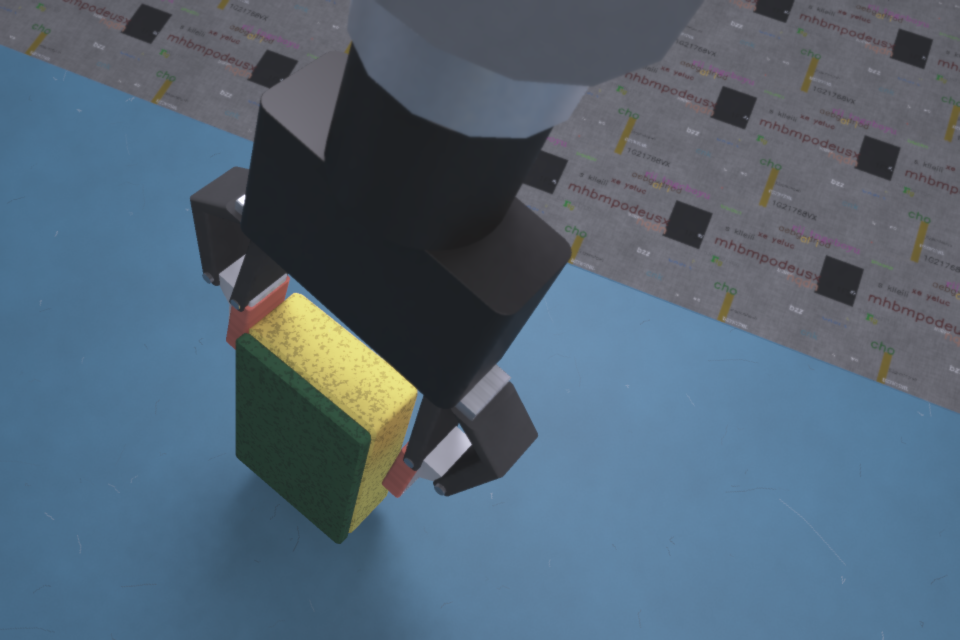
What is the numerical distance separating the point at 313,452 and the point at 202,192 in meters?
0.116

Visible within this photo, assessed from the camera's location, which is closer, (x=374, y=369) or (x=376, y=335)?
(x=376, y=335)

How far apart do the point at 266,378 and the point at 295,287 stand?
14.8 cm

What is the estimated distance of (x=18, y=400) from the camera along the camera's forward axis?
0.497 metres

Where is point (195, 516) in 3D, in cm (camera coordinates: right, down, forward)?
(-13.7, 9.5, 47.4)

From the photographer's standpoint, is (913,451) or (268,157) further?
(913,451)

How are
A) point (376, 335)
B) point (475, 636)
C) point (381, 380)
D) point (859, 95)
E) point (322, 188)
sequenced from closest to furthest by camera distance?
1. point (322, 188)
2. point (376, 335)
3. point (381, 380)
4. point (475, 636)
5. point (859, 95)

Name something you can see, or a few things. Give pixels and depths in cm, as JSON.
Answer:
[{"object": "sponge", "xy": [318, 415], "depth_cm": 37.4}]

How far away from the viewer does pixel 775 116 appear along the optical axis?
1.636 m

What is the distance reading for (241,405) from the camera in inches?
16.43

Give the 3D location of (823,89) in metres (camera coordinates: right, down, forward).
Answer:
(0.579, -0.388, 1.661)

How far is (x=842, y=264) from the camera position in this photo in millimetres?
1523

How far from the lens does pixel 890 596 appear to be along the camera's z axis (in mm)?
464

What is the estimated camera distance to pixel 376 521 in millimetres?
475

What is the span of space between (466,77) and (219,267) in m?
0.194

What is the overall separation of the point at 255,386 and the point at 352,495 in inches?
2.34

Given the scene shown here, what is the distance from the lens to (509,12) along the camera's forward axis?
0.176m

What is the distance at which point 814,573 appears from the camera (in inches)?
18.43
